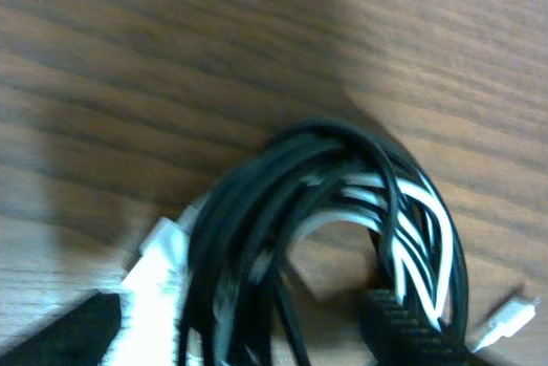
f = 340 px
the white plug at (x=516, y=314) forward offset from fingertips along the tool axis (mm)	53
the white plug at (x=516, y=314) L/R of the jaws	right
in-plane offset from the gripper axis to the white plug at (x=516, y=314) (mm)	right 137 / down 58
